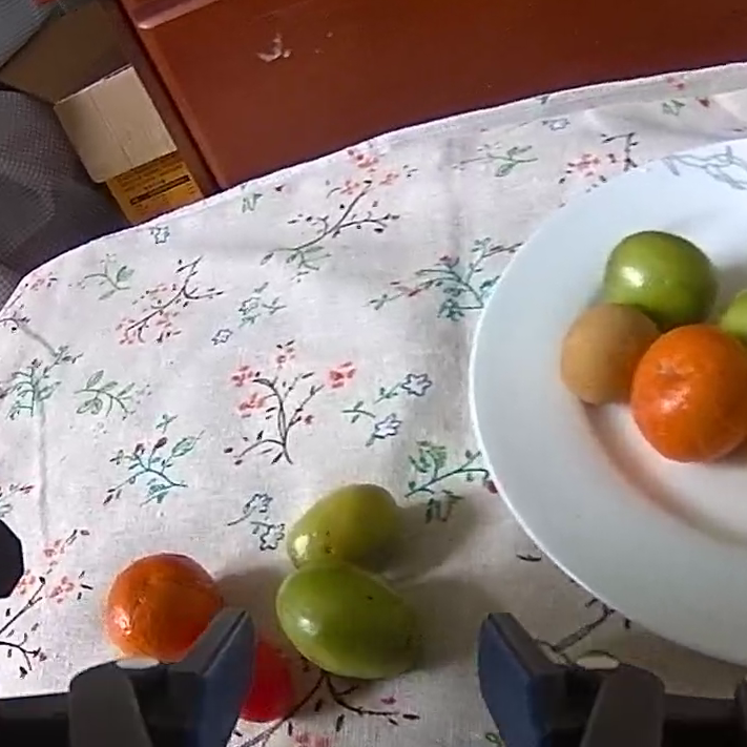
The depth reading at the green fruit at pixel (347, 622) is 175 millimeters.
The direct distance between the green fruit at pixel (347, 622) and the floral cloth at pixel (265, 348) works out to 148 millimeters.
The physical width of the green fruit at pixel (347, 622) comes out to 33 millimeters.
